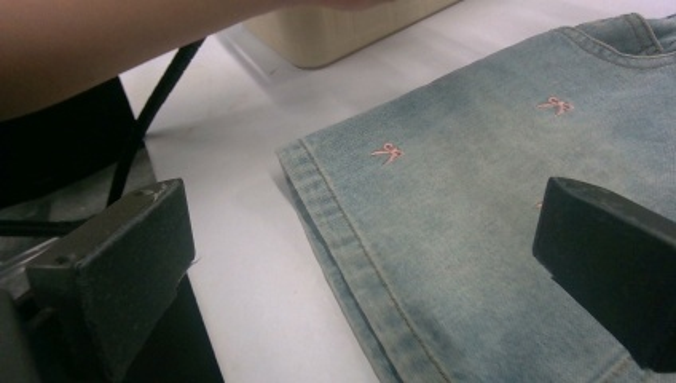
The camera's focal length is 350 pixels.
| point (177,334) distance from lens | 17.3 cm |
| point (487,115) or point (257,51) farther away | point (257,51) |
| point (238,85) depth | 33.0 cm |
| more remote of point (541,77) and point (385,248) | point (541,77) |
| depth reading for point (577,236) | 7.6 cm |
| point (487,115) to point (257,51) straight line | 25.0 cm |
